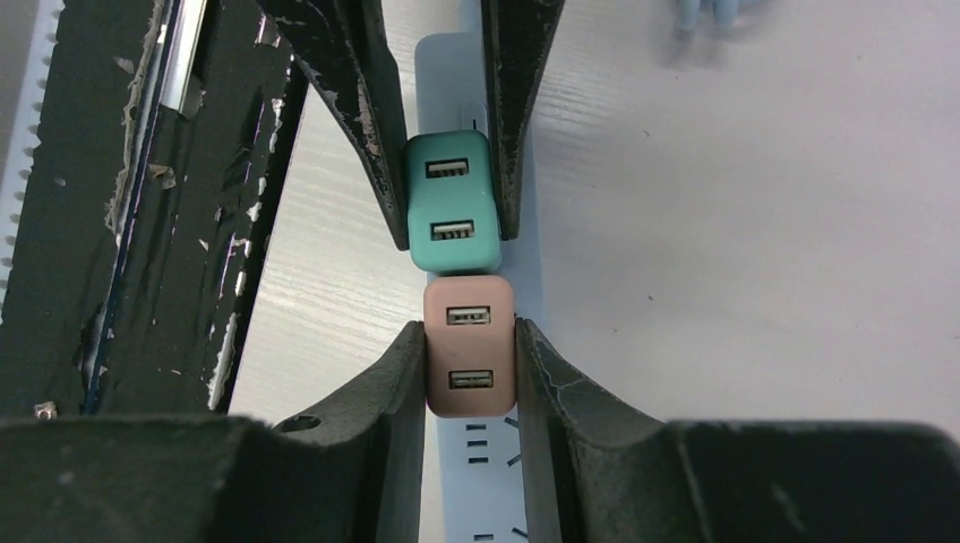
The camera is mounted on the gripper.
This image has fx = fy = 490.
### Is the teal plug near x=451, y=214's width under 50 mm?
yes

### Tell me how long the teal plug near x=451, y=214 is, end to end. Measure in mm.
41

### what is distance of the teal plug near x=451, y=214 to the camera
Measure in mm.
139

